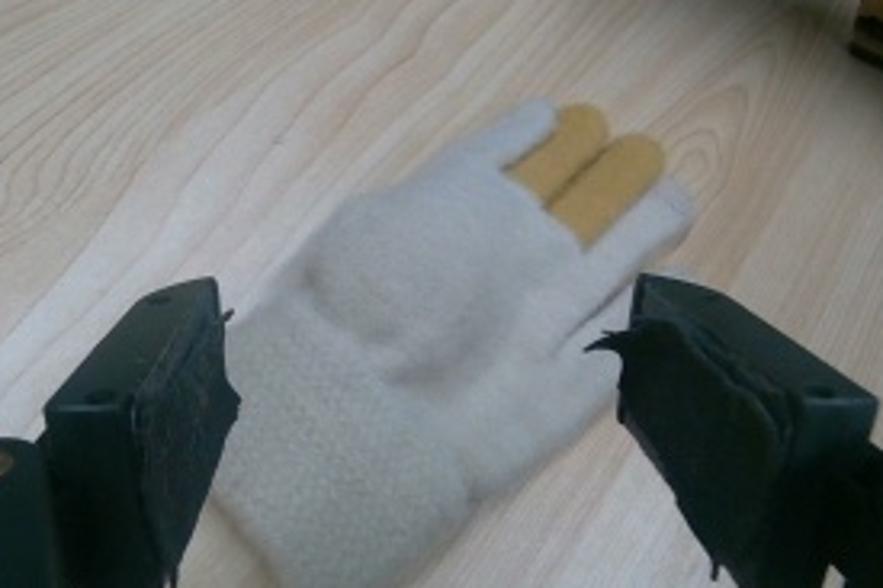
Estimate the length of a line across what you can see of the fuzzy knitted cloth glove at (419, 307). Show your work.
Real span ≈ 9.0 cm
Opposite edges: (342, 210), (542, 461)
Span in pixels = √((542 - 342)² + (461 - 210)²) = 321 px
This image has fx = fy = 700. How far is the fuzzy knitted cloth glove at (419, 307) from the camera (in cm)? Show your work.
Depth = focal length × real span / span in pixels = 700 × 9.0 / 321 = 19.6 cm
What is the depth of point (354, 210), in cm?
19.5
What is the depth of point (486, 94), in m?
0.27
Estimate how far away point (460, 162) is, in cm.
22.3
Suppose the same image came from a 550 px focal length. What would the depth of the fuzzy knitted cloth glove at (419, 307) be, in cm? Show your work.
Depth = focal length × real span / span in pixels = 550 × 9.0 / 321 = 15.4 cm
